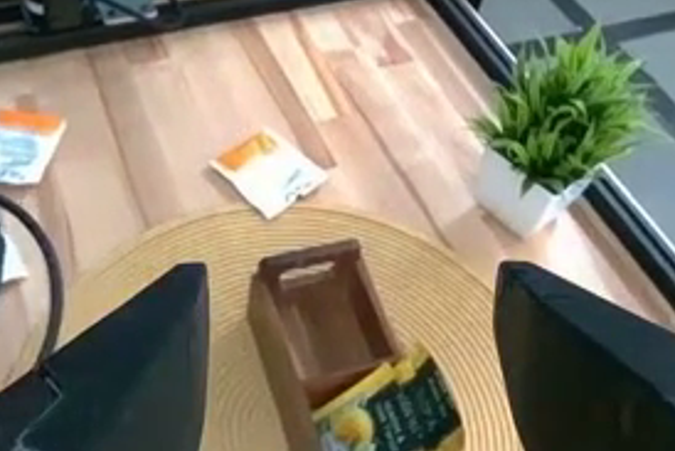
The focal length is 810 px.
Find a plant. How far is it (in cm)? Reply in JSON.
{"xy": [567, 124], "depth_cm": 54.5}
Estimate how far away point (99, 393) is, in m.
0.069
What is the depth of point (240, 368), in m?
0.535
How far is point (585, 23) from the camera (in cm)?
226.7
